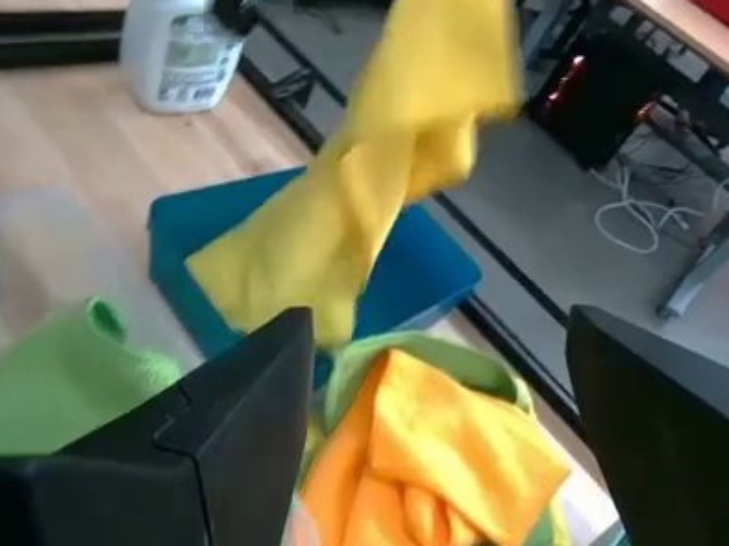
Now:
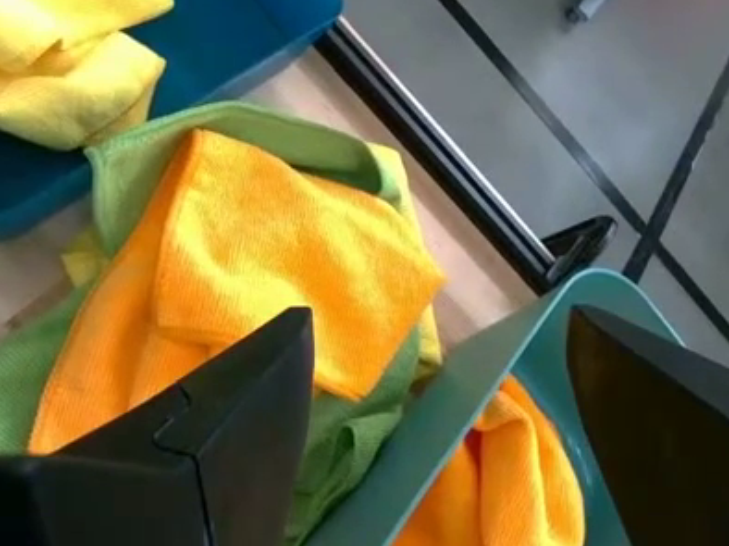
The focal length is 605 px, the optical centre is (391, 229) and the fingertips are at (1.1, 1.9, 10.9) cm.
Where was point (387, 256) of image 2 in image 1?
[525, 446]
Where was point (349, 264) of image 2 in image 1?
[497, 448]
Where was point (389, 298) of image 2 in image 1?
[528, 477]
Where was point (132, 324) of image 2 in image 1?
[350, 472]
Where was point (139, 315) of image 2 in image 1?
[354, 467]
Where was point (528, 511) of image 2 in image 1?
out of view
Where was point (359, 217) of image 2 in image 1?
[502, 417]
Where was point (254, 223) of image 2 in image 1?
[430, 411]
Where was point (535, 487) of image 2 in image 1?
out of view
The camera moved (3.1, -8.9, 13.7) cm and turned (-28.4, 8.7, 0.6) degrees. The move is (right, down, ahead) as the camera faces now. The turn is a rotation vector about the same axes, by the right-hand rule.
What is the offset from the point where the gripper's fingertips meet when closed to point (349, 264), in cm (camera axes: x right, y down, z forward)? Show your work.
Same point in image 1: (497, 448)
Lens distortion: small
With the camera's turn undone = (497, 448) rotated by (28.4, -8.7, -0.6) degrees = (400, 137)
Shift in y = 137 − 264 = -127 px
Pixels from centre = 137 − 229 = -92 px
Depth = (focal length × move down − pixels from centre × move ahead) ÷ shift = (605 × (-8.9) − (-92) × 13.7) ÷ (-127) = (-5384.5 − (-1260.4)) ÷ (-127) = -4124.1 ÷ (-127) = 32.5 cm
Right of the camera = (x − centre x) × depth ÷ focal length = (349 − 391) × 32.5 ÷ 605 = -2.3 cm
Down from the camera = (y − centre y) × depth ÷ focal length = (264 − 229) × 32.5 ÷ 605 = 1.9 cm
Offset = (right, down, depth) − fingertips = (-2.3, 1.9, 32.5) − (1.1, 1.9, 10.9) = (-3.4, 0.0, 21.6) cm
Is that point where the fingertips would close? no
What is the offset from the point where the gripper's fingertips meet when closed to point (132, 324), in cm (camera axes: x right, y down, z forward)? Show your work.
Same point in image 1: (350, 472)
Lens distortion: small
With the camera's turn undone = (350, 472) rotated by (28.4, -8.7, -0.6) degrees = (261, 162)
Shift in y = 162 − 324 = -162 px
Pixels from centre = 162 − 229 = -67 px
Depth = (focal length × move down − pixels from centre × move ahead) ÷ shift = (605 × (-8.9) − (-67) × 13.7) ÷ (-162) = (-5384.5 − (-917.9)) ÷ (-162) = -4466.6 ÷ (-162) = 27.6 cm
Right of the camera ≈ -11.9 cm
Down from the camera ≈ 4.4 cm
Offset = (right, down, depth) − fingertips = (-11.9, 4.4, 27.6) − (1.1, 1.9, 10.9) = (-13.0, 2.5, 16.7) cm
Is that point where the fingertips would close? no
